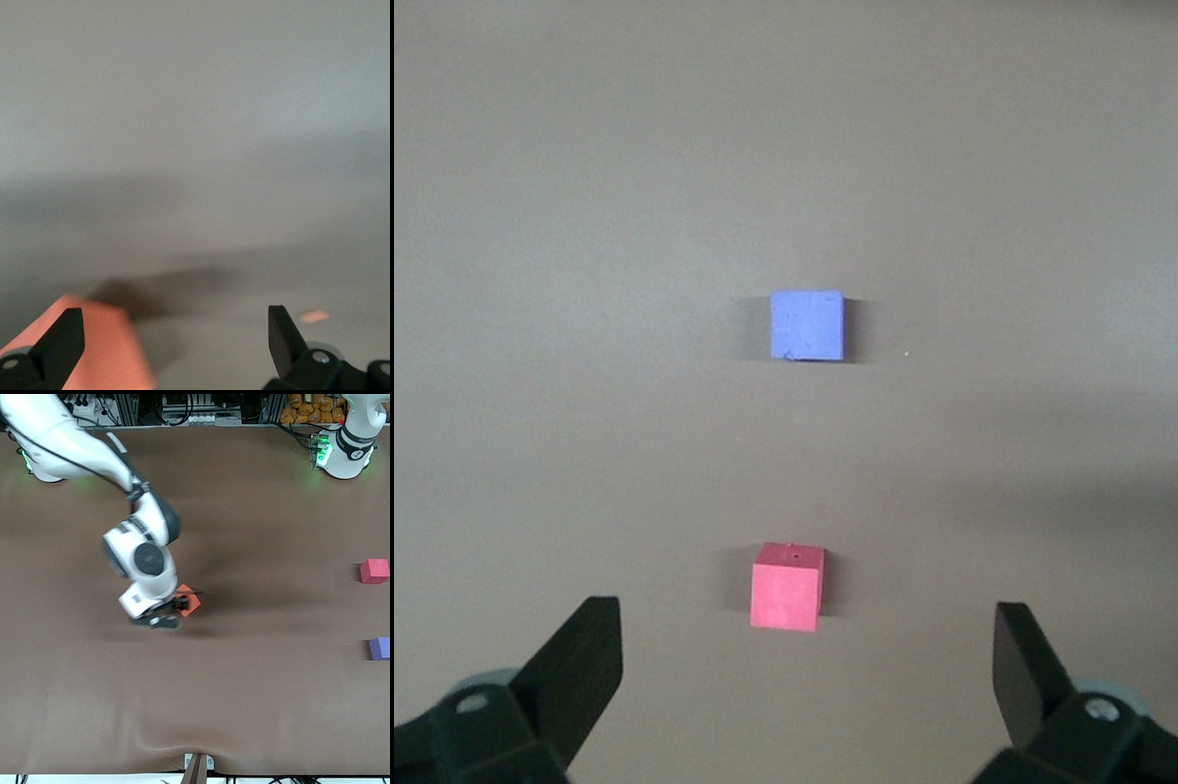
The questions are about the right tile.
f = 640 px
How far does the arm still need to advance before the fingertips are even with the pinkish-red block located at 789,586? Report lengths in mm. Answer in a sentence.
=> In the gripper's forward direction, the gap from the tips to the pinkish-red block located at 789,586 measures 391 mm.
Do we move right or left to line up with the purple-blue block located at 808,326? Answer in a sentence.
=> With respect to the fingers, the purple-blue block located at 808,326 is located on the left.
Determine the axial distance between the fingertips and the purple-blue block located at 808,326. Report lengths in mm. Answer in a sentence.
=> In the gripper's forward direction, the gap from the tips to the purple-blue block located at 808,326 measures 390 mm.
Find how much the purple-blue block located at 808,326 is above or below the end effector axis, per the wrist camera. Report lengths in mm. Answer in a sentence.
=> In the gripper frame, the vertical correction needed to align with the purple-blue block located at 808,326 is 91 mm up.
